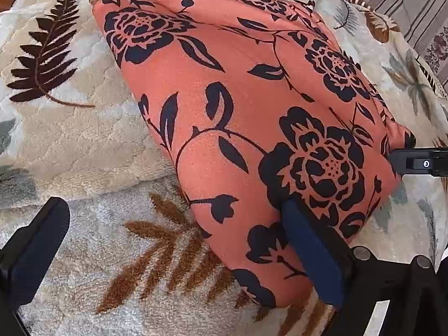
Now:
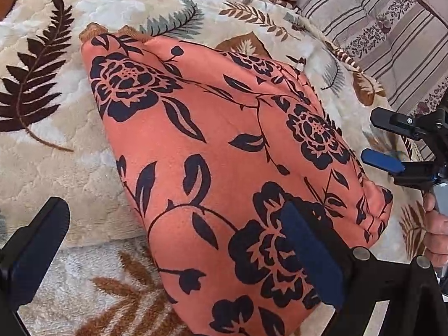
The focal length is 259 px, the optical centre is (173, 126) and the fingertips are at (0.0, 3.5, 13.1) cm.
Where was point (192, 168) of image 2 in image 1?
[213, 95]
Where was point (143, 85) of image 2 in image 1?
[158, 28]
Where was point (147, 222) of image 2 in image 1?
[173, 153]
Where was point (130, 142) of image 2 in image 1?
[150, 81]
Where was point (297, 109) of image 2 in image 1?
[315, 44]
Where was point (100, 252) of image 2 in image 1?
[130, 196]
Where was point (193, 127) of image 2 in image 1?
[210, 59]
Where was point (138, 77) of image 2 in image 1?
[151, 23]
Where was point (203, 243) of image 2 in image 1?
[232, 166]
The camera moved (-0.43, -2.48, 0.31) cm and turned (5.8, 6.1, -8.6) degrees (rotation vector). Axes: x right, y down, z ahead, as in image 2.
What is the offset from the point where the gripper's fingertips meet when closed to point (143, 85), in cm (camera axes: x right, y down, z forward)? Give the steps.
In image 1: (158, 28)
Lens distortion: too large to triangulate
Depth by eye ≈ 17.4 cm
Right of the camera = (x - centre x) * depth / focal length = (143 - 173) * 17.4 / 259 = -2.0 cm
Down from the camera = (y - centre y) * depth / focal length = (85 - 126) * 17.4 / 259 = -2.8 cm
Offset = (right, down, depth) - fingertips = (-2.0, -2.8, 17.4) - (0.0, 3.5, 13.1) = (-2.0, -6.3, 4.3) cm
Would the fingertips close on that exact spot? no
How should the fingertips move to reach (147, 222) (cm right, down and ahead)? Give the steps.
In image 1: (173, 153)
Lens distortion: too large to triangulate
Depth by eye ≈ 13.0 cm
Right of the camera ≈ -1.4 cm
Down from the camera ≈ 5.1 cm
Offset = (right, down, depth) - fingertips = (-1.4, 5.1, 13.0) - (0.0, 3.5, 13.1) = (-1.4, 1.6, -0.1) cm
Would the fingertips close on that exact spot? maybe
